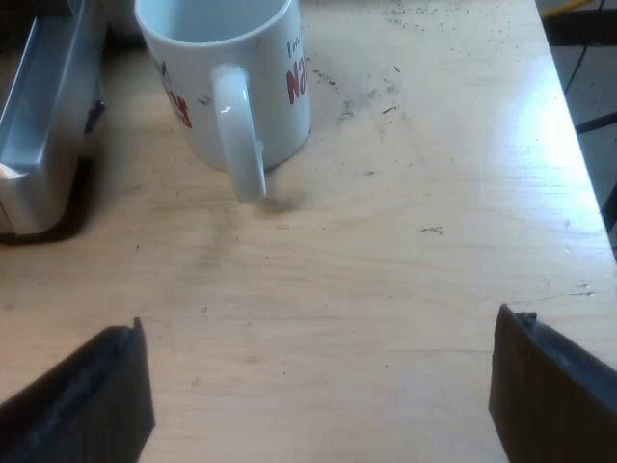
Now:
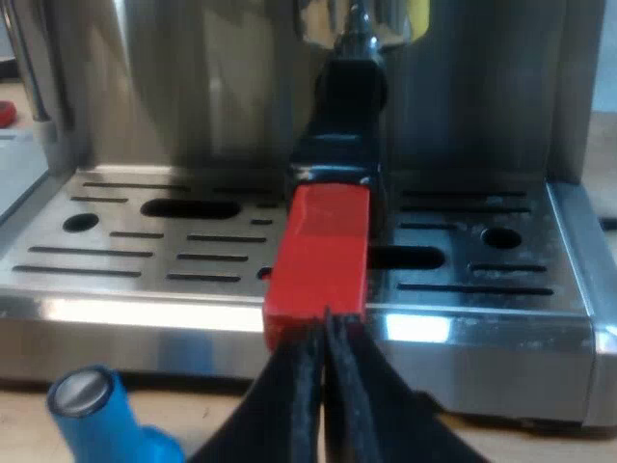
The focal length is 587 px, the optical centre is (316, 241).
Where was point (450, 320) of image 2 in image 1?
out of view
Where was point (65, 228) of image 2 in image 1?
out of view
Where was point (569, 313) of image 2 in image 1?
out of view
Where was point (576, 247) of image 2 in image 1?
[23, 87]
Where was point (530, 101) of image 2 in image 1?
out of view
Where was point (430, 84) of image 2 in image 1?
out of view
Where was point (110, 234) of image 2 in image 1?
out of view
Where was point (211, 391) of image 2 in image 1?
out of view
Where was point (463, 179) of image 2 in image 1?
out of view
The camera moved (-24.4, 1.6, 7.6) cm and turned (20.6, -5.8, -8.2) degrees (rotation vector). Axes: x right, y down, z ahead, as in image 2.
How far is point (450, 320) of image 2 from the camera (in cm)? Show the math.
Match in image 1: out of view, so can't triangulate
Depth by eye ~ 24.8 cm
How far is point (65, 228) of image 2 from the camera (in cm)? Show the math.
Match in image 1: out of view, so can't triangulate
Depth by eye ~ 32.2 cm
